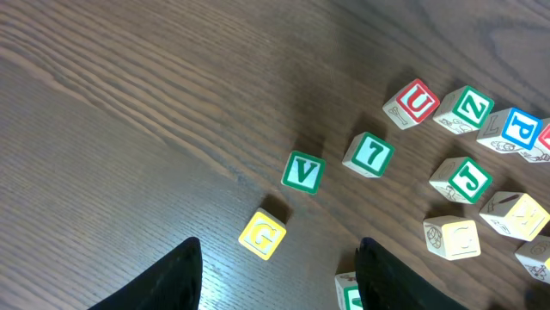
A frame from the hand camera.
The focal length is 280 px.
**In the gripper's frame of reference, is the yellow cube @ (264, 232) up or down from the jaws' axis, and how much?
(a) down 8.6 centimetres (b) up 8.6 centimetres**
a

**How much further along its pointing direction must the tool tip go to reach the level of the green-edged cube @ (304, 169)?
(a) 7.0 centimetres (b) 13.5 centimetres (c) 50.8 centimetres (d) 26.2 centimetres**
b

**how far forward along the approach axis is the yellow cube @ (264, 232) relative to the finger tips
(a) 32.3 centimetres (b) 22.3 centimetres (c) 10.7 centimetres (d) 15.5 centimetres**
c

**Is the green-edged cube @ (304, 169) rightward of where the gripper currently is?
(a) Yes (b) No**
a

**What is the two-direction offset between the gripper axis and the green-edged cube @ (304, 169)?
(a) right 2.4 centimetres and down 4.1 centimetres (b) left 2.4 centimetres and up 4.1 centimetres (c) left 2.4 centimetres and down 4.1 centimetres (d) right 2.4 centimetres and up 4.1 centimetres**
a

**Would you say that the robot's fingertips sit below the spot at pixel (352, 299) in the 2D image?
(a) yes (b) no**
b

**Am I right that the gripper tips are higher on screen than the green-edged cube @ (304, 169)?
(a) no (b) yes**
a

